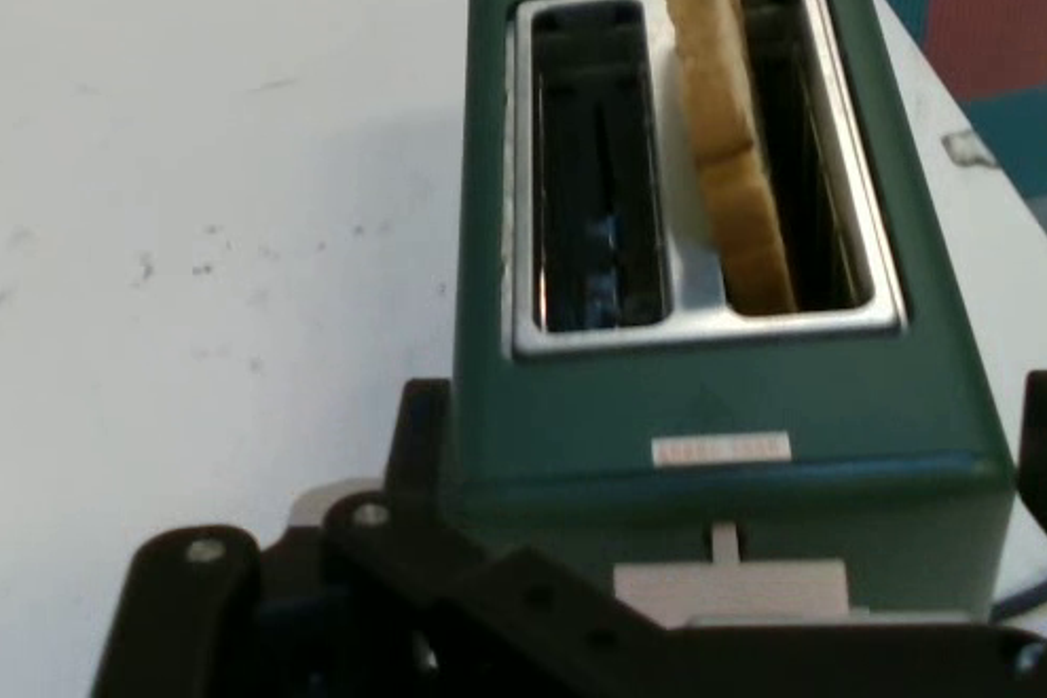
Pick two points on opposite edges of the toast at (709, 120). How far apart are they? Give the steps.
True span ≈ 1.6 cm
Edges: (686, 125), (753, 113)
Span in pixels = √((753 - 686)² + (125 - 113)²) = 68 px
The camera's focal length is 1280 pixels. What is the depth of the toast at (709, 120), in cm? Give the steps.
Depth = focal length × true span / span in pixels = 1280 × 1.6 / 68 = 30.1 cm
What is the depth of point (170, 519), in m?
0.482
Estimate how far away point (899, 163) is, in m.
0.338
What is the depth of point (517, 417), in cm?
30.1
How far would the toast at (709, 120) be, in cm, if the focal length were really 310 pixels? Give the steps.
Depth = focal length × true span / span in pixels = 310 × 1.6 / 68 = 7.3 cm
